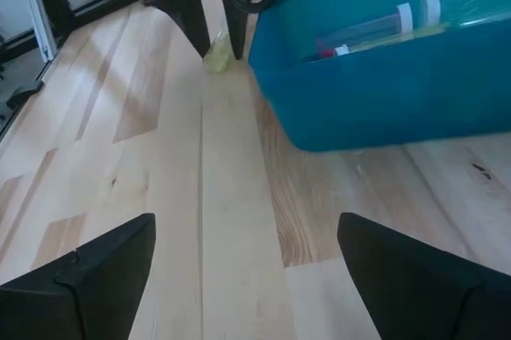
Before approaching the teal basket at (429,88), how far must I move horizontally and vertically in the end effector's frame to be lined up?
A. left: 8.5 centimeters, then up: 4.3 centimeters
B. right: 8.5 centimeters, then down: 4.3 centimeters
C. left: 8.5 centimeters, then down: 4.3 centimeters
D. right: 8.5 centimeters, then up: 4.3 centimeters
D.
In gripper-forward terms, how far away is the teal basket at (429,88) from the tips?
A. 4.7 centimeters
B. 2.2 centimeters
A.
